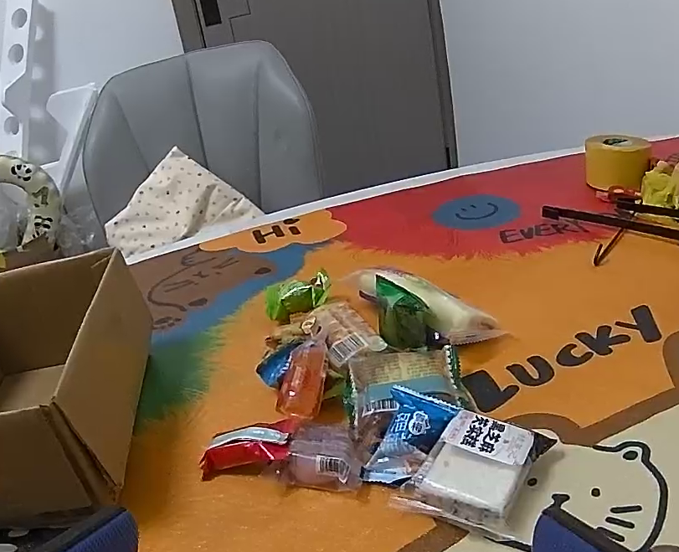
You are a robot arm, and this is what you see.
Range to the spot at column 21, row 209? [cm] The depth is 170.5 cm.
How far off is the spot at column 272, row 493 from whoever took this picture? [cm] It's roughly 35.4 cm from the lens.
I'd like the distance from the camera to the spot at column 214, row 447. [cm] Close to 36.7 cm.
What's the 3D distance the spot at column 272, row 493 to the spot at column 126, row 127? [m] Around 1.007 m.
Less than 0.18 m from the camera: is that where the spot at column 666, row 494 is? No
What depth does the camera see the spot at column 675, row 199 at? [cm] It's 57.6 cm away.
